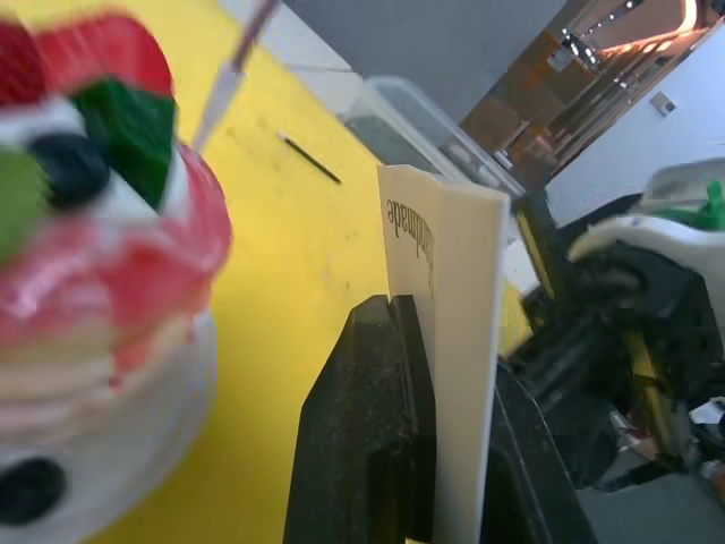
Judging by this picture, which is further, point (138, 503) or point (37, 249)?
point (138, 503)

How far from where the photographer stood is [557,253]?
0.170m

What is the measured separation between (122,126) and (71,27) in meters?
0.035

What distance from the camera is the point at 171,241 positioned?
0.097 m

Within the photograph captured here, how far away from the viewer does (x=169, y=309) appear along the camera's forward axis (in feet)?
0.319

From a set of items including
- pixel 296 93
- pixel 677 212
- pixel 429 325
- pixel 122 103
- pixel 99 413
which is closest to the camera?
pixel 429 325

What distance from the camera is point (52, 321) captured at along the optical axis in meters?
0.077

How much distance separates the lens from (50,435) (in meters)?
0.102

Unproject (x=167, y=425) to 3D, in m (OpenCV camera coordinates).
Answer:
(-0.055, 0.044, 0.127)

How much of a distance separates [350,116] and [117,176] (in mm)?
345

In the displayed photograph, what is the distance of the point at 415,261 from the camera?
7.7 cm

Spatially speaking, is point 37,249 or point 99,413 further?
point 99,413

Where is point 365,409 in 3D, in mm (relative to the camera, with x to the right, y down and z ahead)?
(1, 19, 60)

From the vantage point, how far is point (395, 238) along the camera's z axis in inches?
4.15

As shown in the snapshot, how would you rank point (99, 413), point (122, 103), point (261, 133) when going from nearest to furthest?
point (122, 103)
point (99, 413)
point (261, 133)

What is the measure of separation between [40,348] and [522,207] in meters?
0.152

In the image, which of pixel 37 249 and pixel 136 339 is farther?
pixel 136 339

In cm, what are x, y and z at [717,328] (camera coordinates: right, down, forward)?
(11.9, 1.9, 14.7)

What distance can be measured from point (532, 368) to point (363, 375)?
98mm

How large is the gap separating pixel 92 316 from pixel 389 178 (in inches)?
2.78

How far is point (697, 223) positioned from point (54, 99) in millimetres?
203

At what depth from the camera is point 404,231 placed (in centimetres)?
8.8

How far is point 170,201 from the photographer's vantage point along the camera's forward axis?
0.325ft
